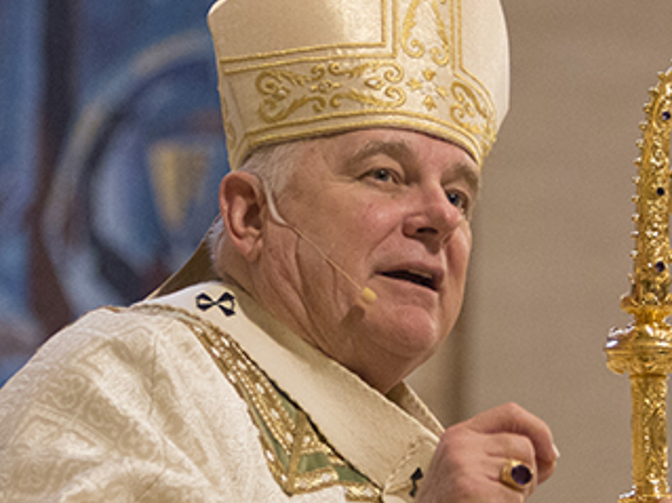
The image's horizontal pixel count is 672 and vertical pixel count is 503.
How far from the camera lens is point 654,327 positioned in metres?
6.08

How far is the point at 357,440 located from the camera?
21.4ft

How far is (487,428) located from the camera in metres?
5.62

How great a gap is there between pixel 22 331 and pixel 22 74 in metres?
0.97

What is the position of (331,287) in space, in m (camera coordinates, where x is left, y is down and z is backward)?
(0.01, 0.05, -6.63)

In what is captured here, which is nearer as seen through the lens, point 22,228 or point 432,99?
point 432,99

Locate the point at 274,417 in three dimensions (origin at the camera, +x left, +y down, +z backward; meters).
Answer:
(0.09, 0.24, -6.40)

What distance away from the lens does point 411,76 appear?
6981 millimetres

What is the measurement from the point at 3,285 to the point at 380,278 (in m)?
9.06

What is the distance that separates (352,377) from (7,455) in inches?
34.3

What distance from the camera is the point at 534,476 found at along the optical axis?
18.2 ft

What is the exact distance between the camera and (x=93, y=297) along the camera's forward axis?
15.2m

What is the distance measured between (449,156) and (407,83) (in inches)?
6.8

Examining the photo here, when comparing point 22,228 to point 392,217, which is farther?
point 22,228

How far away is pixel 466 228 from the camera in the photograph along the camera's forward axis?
680cm

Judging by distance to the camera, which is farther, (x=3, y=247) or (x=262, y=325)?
(x=3, y=247)

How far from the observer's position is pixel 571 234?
1413cm

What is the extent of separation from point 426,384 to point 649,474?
25.6 feet

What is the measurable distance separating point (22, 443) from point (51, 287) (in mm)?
9496

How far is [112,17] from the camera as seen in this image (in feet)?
51.0

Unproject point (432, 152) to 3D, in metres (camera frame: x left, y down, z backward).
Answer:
(-0.15, -0.15, -6.80)
